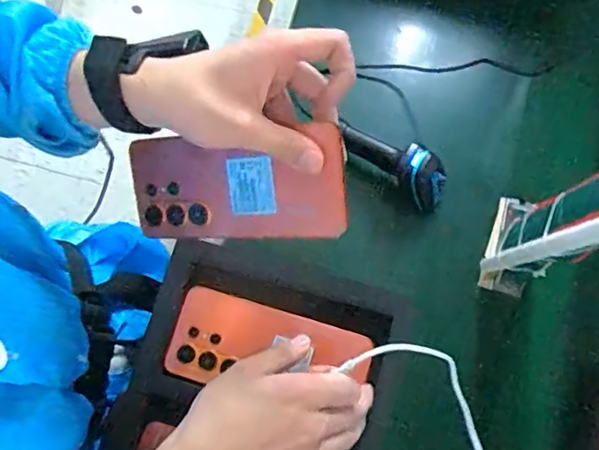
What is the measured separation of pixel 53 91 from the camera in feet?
1.161

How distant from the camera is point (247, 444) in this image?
14.73 inches

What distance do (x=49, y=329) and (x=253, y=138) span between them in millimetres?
195

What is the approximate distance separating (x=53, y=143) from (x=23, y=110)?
1.39 inches

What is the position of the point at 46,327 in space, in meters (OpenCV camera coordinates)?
(-0.174, 0.071, 0.386)

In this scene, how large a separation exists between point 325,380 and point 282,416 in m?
0.041

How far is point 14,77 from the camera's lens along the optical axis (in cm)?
34.4

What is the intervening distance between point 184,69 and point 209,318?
232mm

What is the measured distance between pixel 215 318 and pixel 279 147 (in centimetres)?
19.7

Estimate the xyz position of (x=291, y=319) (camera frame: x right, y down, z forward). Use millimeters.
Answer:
(-7, 83, 495)

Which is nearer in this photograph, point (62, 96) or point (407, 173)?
point (62, 96)

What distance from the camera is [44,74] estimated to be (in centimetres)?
34.7

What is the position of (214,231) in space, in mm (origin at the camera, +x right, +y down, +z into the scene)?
(-63, 5, 418)

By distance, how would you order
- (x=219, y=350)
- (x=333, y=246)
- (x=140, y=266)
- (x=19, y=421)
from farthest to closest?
(x=333, y=246) → (x=140, y=266) → (x=219, y=350) → (x=19, y=421)

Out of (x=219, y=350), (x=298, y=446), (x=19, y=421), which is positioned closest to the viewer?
(x=19, y=421)

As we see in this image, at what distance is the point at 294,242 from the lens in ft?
2.611

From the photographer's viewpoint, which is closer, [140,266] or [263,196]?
[263,196]

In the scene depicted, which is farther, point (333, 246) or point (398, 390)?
point (333, 246)

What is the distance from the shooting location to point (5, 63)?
0.343m

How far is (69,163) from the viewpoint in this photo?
59.08 inches

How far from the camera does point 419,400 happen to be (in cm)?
66.4

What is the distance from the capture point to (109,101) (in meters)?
0.363

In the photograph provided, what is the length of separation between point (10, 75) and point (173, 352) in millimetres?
258
